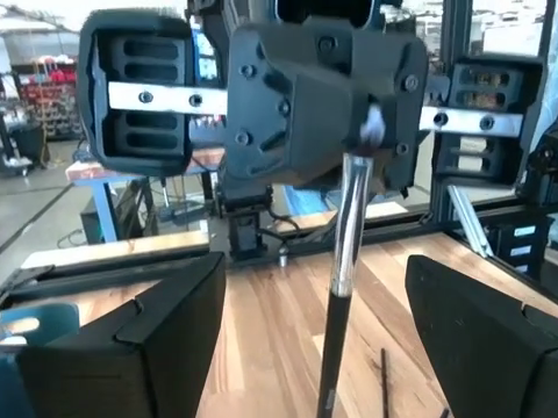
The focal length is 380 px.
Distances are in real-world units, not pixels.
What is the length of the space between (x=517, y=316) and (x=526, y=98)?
12.7cm

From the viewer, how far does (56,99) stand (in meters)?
4.774

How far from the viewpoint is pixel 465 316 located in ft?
0.255

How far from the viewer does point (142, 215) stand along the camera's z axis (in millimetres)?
2439

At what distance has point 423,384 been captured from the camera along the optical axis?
369mm

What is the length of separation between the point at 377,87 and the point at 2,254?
3.477 meters

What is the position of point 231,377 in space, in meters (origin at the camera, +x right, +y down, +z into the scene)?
(-0.050, 0.180, 0.398)

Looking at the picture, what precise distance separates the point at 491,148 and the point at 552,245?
8.134 feet

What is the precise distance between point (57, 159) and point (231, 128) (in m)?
6.070

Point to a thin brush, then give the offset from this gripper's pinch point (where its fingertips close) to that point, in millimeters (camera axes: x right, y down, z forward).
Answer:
(344, 251), offset (4, -9, -16)

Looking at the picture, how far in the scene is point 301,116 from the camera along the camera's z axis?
4.12 inches

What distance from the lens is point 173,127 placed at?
163 millimetres

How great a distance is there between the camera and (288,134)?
0.375 ft

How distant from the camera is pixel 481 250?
60.3 centimetres

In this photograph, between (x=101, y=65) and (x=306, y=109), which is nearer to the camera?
(x=306, y=109)

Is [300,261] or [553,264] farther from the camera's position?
[553,264]

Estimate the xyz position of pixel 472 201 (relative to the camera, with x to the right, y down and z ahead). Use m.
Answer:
(0.397, -0.016, 0.763)

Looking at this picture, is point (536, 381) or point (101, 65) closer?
point (536, 381)
